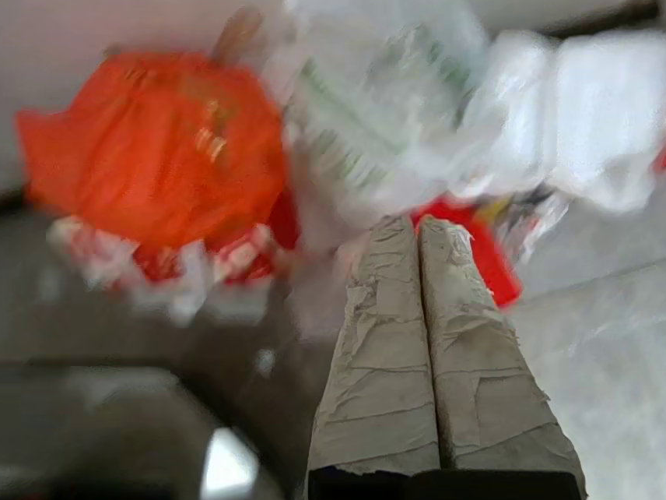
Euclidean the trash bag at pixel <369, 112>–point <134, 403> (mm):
347
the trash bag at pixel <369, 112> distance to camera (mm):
474
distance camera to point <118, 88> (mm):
489
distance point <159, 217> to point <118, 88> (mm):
127
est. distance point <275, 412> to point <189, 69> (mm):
445
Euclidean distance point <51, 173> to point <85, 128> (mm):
50
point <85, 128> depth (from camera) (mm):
474
